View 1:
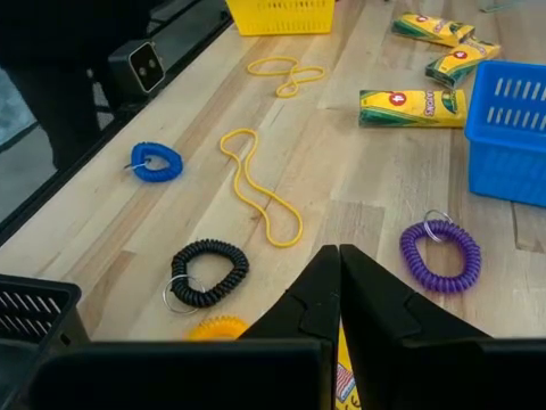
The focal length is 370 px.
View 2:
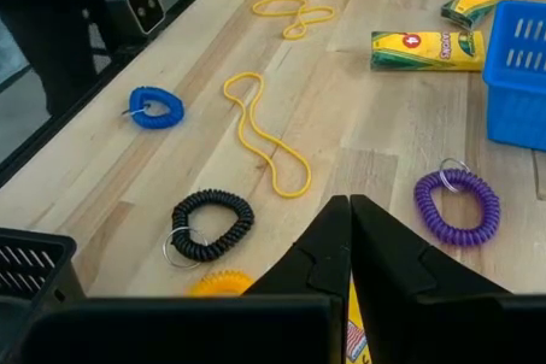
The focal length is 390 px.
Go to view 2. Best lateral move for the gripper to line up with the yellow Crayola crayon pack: right.
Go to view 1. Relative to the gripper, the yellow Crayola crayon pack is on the right.
